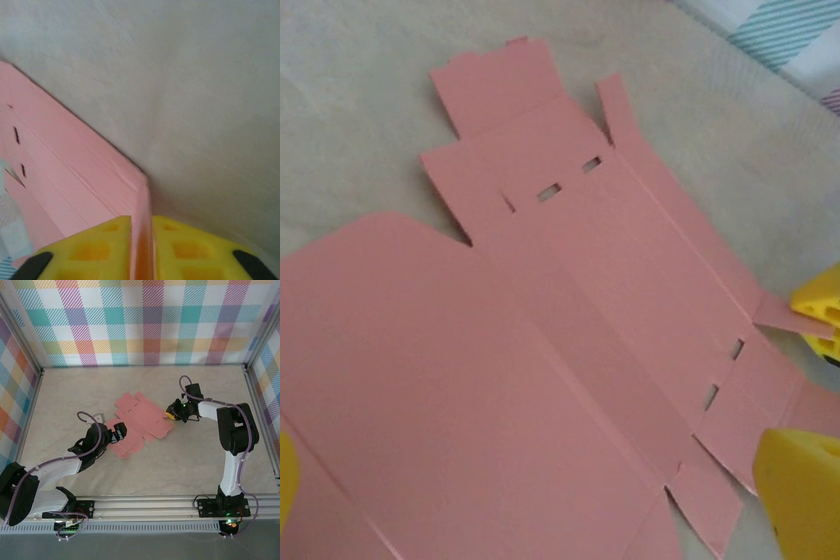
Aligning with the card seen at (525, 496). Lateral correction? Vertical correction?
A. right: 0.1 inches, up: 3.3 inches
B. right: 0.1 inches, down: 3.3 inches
B.
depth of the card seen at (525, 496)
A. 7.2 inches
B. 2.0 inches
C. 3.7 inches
A.
